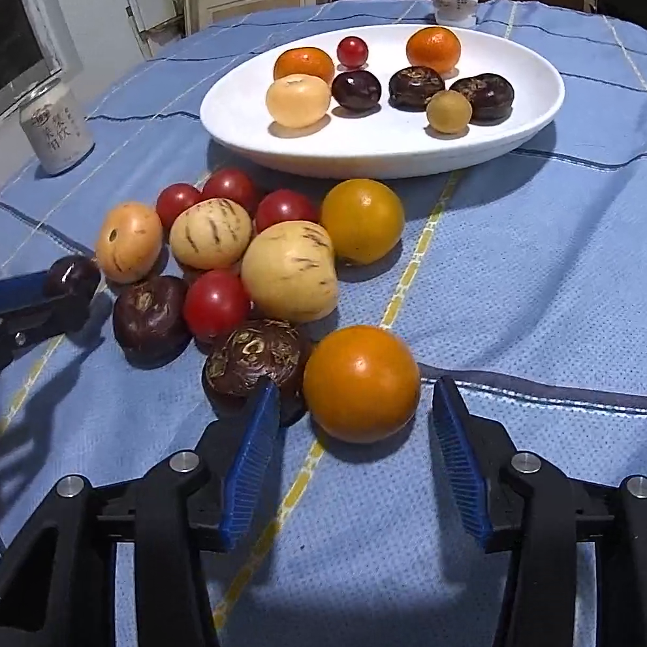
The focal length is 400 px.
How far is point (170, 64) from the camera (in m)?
0.47
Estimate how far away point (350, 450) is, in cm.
13.0
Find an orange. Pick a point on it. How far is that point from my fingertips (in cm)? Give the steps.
Where the fingertips would meet: at (361, 395), depth ≈ 12.9 cm
Orange: at (360, 384), depth ≈ 11.3 cm
Forward = object depth - fingertip depth = 11.3 - 12.9 = -1.6 cm
Right of the fingertips ≈ 0.0 cm
Down from the fingertips ≈ -0.8 cm
Distance = √(forward² + right² + down²) = √((-1.6)² + 0.0² + (-0.8)²) = 1.8 cm
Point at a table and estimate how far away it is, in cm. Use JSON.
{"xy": [584, 296], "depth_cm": 15.3}
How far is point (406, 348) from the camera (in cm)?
12.4
